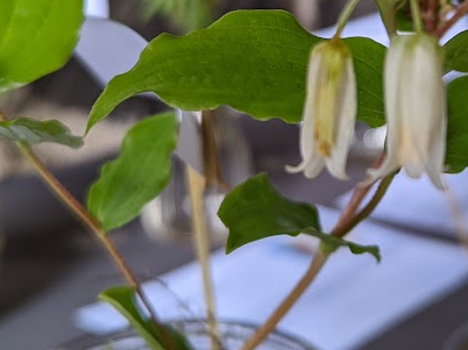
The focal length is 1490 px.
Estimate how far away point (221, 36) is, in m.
0.23
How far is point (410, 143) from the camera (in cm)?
22.2
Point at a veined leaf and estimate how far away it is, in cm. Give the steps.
Location: (242, 70)
Edges: (107, 84), (382, 65)
Apparent span = √((382 − 107)² + (84 − 65)²) = 276 px
Real span ≈ 4.3 cm
Distance from the camera = focal length × real span ÷ apparent span = 1490 × 4.3 ÷ 276 = 23.2 cm
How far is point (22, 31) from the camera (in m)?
0.25
